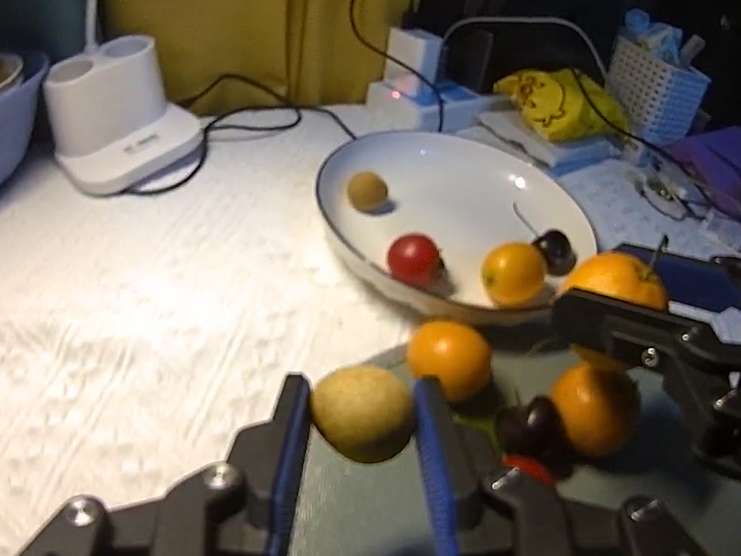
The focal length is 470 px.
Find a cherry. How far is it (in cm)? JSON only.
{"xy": [527, 427], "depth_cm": 16.8}
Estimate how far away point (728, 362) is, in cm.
8.6
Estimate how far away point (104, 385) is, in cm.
17.7
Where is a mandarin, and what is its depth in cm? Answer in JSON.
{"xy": [617, 279], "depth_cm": 13.8}
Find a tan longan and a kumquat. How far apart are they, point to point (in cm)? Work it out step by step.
Tan longan: pixel (363, 413), depth ≈ 10.8 cm
Kumquat: pixel (450, 356), depth ≈ 18.3 cm
Offset in the image plane ≈ 3.6 cm
Depth offset = 18.3 - 10.8 = 7.5 cm
Straight-line distance = √(offset in the image plane² + depth offset²) = √(3.6² + 7.5²) = 8.3 cm
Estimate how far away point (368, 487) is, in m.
0.166
